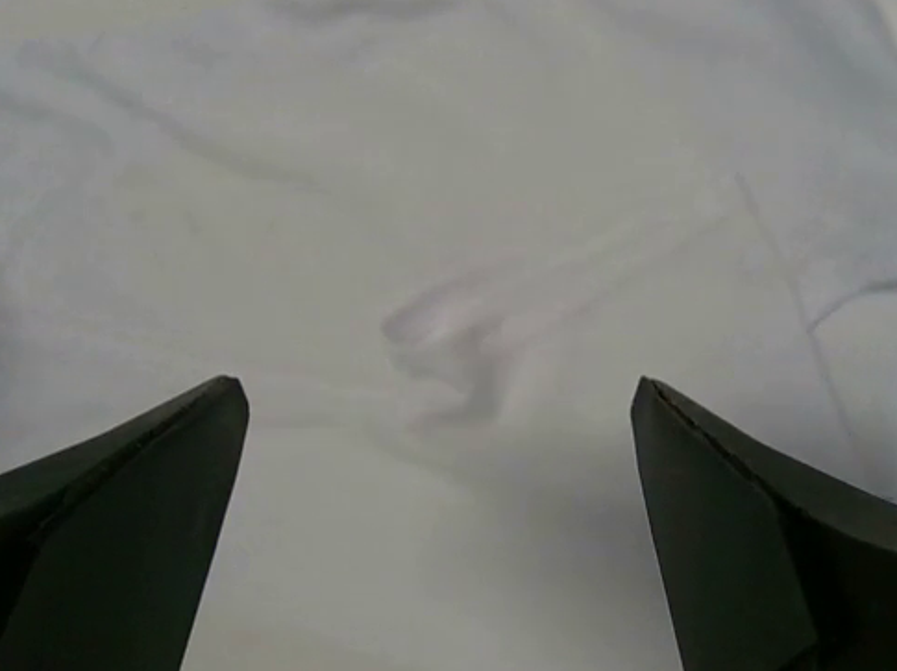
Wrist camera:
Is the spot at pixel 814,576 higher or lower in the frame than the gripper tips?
lower
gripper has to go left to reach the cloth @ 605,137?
no
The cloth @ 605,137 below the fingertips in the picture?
no
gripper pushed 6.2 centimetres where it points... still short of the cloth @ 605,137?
yes
